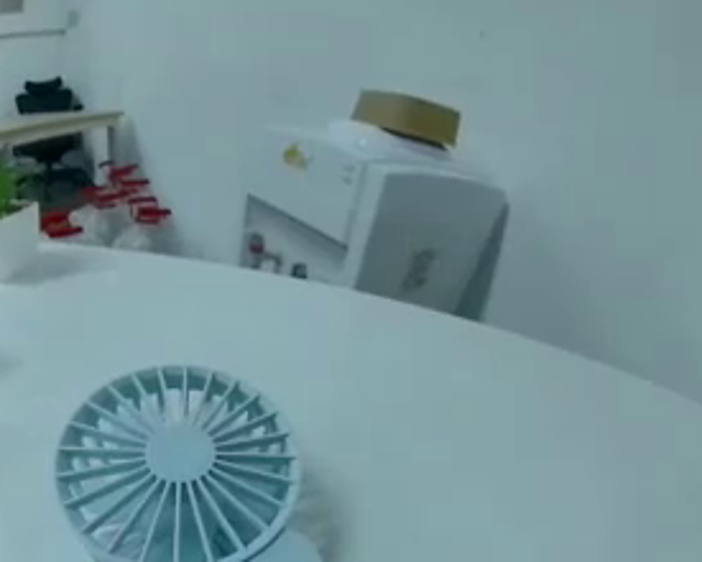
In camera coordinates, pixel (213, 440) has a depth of 10.3 cm.
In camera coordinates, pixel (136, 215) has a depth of 127.6 cm.
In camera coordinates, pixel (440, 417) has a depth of 25.1 cm.
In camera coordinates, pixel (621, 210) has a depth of 52.1 cm.
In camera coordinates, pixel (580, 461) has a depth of 26.3 cm.
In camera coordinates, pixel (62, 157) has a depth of 354.9 cm.
